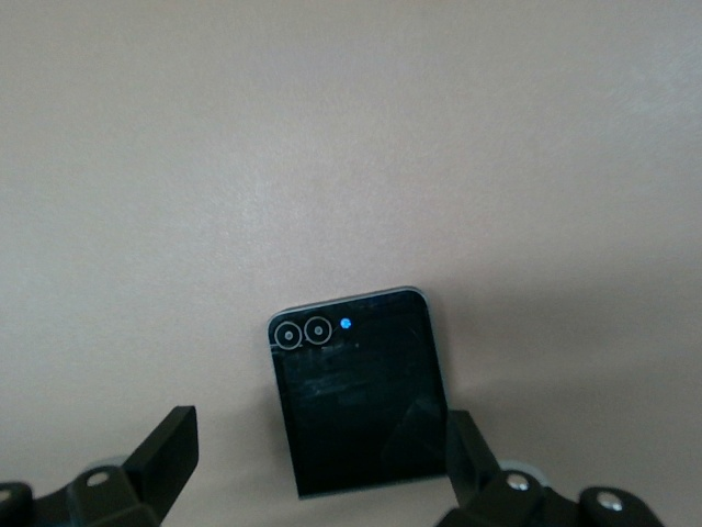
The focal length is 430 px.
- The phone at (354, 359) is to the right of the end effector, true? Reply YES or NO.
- YES
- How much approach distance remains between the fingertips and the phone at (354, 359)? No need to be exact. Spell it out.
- Twenty-seven millimetres
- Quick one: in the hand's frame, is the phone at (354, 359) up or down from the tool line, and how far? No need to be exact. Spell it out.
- Up by fifteen millimetres
